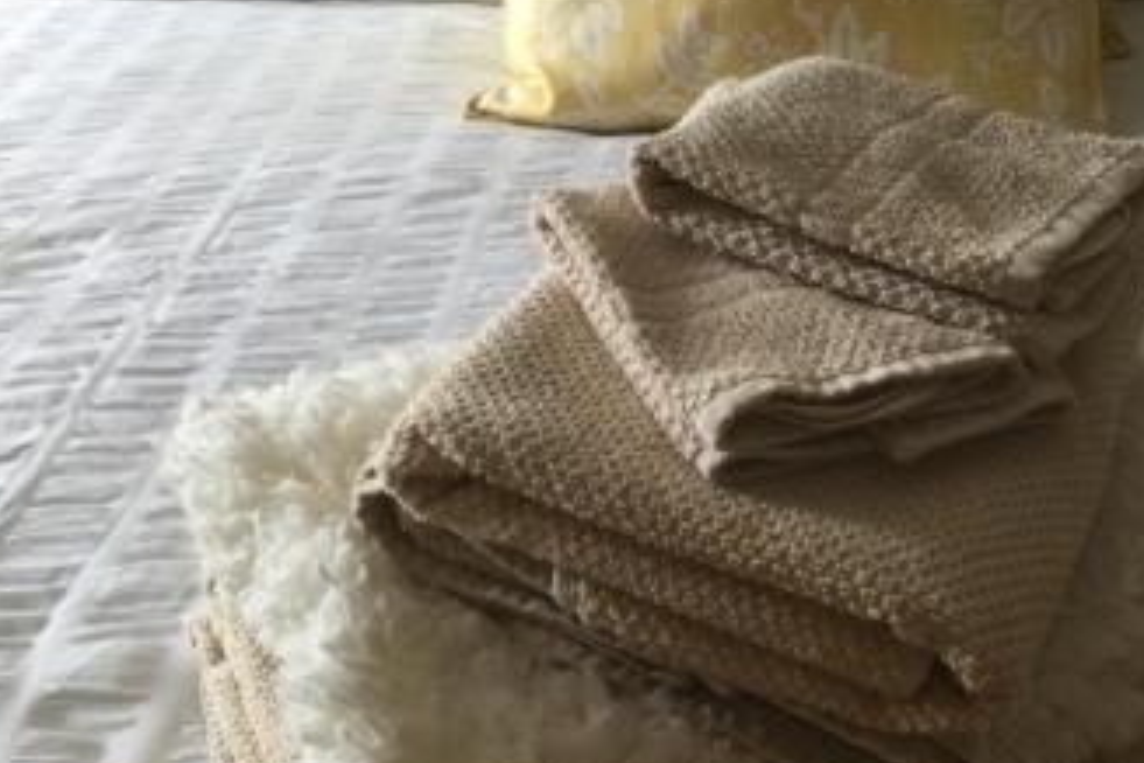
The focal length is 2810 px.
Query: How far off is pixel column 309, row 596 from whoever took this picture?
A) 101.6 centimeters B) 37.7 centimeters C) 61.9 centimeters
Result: A
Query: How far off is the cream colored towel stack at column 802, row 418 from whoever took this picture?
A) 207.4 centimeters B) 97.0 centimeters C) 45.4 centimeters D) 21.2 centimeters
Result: B
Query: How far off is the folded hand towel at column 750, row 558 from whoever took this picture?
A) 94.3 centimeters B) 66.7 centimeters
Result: A
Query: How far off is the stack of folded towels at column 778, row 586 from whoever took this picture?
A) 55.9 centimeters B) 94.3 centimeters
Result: B
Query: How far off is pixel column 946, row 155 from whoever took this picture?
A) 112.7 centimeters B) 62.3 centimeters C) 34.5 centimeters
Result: A
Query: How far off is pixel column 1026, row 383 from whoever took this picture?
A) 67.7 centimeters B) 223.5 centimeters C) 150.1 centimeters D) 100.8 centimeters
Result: D
